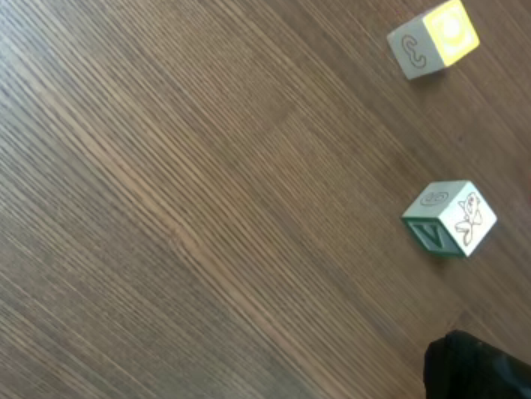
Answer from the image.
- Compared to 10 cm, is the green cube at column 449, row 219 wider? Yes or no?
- No
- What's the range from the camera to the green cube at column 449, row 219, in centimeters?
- 25.7 cm
